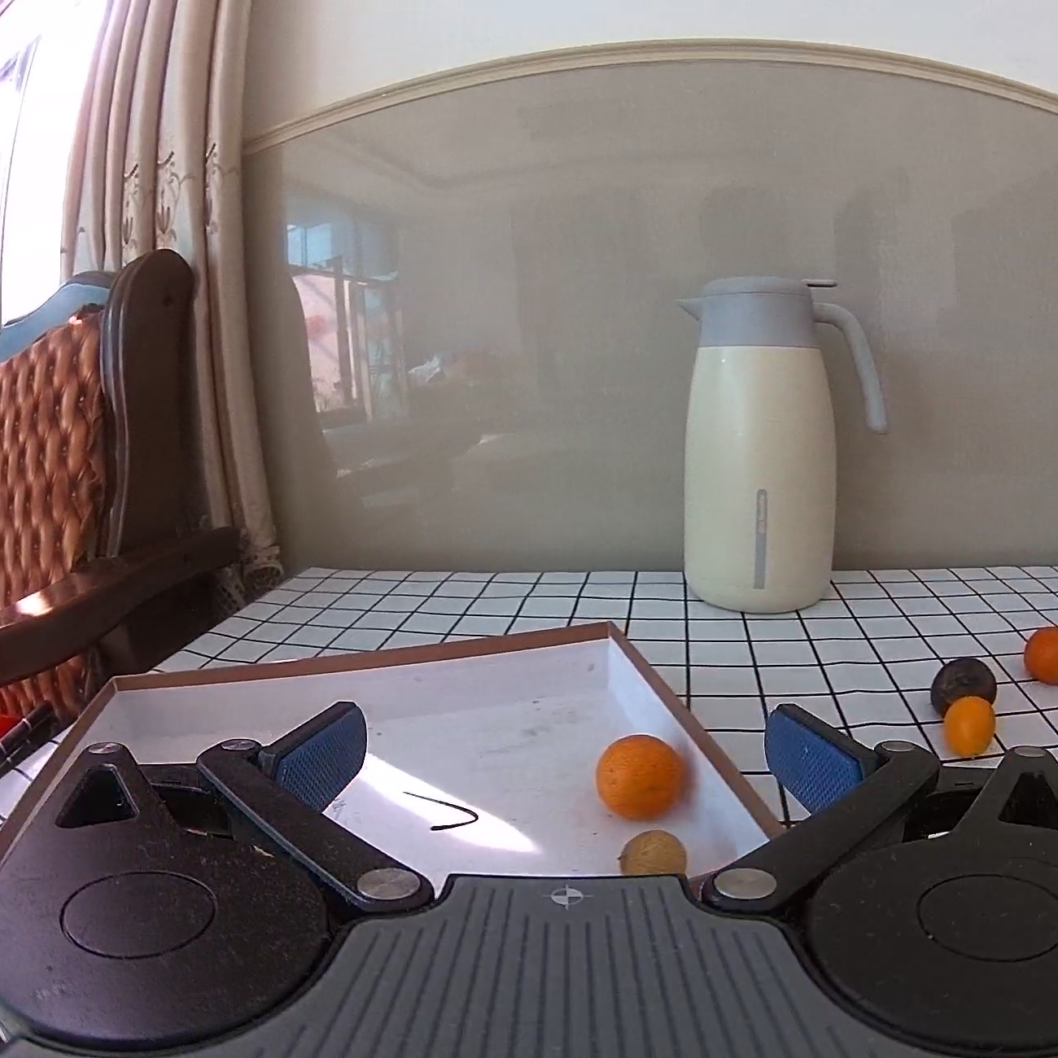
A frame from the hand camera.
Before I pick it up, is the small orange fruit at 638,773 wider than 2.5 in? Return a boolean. False
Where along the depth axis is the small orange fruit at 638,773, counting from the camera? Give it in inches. Its depth is about 10.0 in.
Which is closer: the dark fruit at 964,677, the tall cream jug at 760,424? The dark fruit is closer to the camera.
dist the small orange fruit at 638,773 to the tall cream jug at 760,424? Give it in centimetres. Close to 29.9 cm.
